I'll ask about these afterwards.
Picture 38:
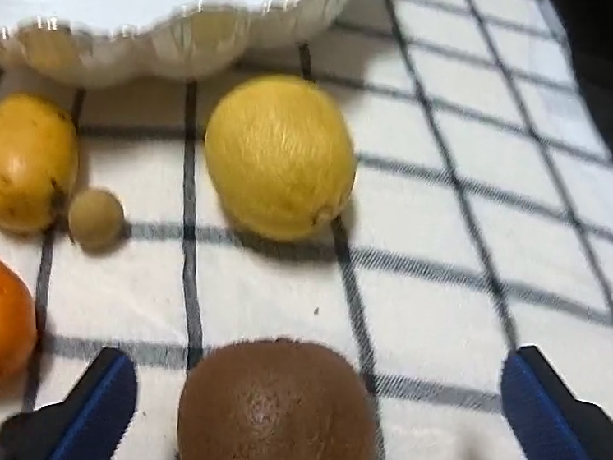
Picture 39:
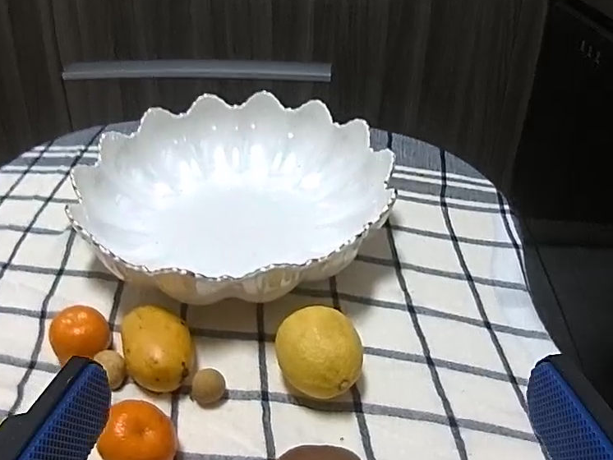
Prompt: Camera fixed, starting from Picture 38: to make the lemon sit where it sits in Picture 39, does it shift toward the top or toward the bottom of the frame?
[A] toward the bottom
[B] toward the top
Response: A

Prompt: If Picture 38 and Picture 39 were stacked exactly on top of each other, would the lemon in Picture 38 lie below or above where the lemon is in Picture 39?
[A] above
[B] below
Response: A

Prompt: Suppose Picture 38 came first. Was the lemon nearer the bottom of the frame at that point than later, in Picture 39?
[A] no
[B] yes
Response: A

